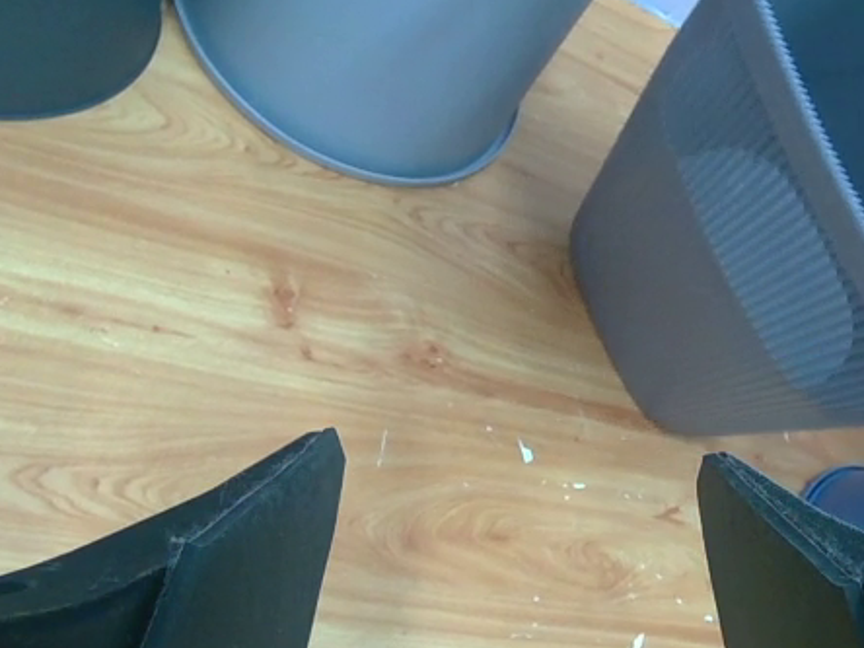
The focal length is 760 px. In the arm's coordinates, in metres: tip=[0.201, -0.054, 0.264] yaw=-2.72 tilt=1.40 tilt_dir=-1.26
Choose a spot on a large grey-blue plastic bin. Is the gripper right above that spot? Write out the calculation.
Large grey-blue plastic bin: pixel (757, 187)
Going straight down, the gripper lands at: (230, 628)
Gap right in the image ≈ 0.141 m
Gap up in the image ≈ 0.168 m
Image right, in the arm's axes = (cos(yaw), sin(yaw)) = (cos(-2.72), sin(-2.72)) = (-0.912, -0.409)
Image up, in the arm's axes = (-sin(yaw), cos(yaw)) = (0.409, -0.912)
Move = gap right · image right + gap up · image up = 0.141 · (-0.912, -0.409) + 0.168 · (0.409, -0.912) = (-0.060, -0.211) m
New position = tip + move = (0.201, -0.054) + (-0.060, -0.211) = (0.141, -0.265) m
Distance to move = √((-0.060)² + (-0.211)²) = 0.219 m
Lined up (within 0.02 m)? 0.219 ≥ 0.02, so no
